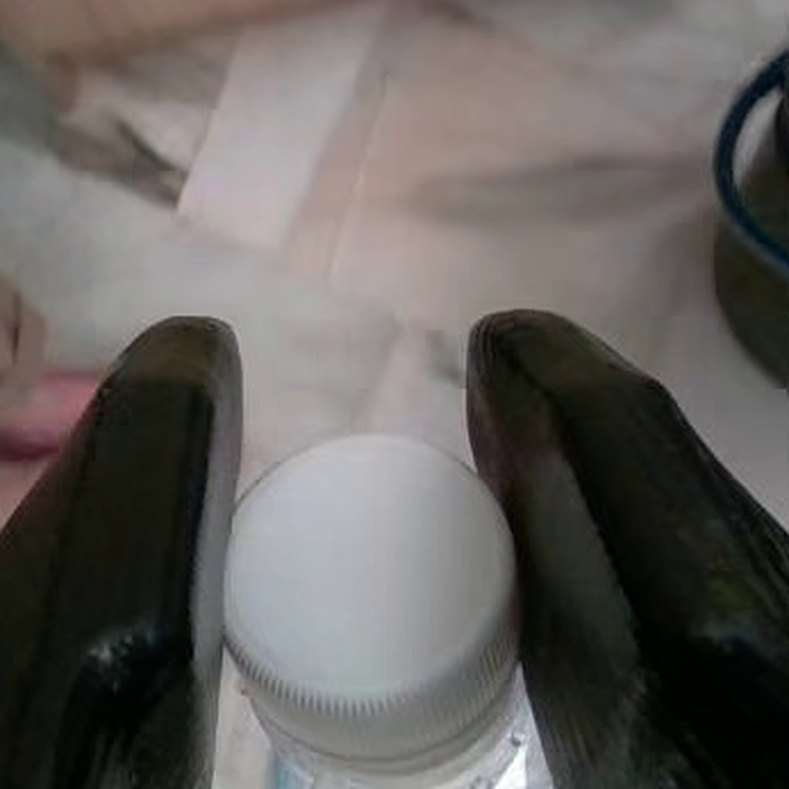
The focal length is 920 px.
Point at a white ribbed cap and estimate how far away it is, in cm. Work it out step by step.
Position in the image: (371, 558)
Endpoints: (366, 437), (375, 771)
Size in the image = sqrt((375 - 366)**2 + (771 - 437)**2) = 334 px
True size ~ 2.9 cm
Distance = focal length * true size / size in the image = 920 * 2.9 / 334 = 8.0 cm
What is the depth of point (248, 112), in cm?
85.8
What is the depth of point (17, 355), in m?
0.659
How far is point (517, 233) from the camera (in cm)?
79.2
